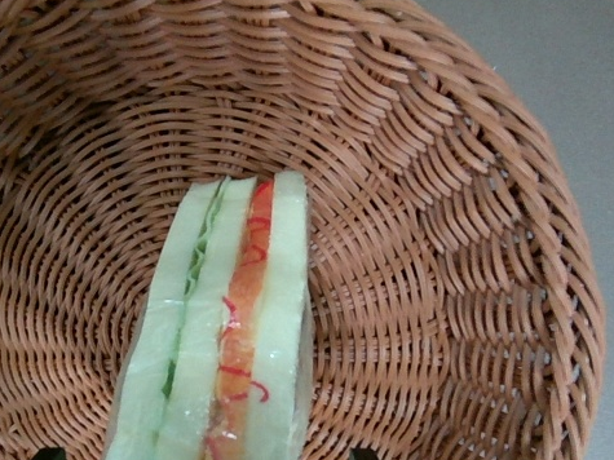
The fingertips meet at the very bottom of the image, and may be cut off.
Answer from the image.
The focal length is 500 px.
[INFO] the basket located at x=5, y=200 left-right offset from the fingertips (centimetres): left 9.6
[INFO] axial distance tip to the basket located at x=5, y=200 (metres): 0.074
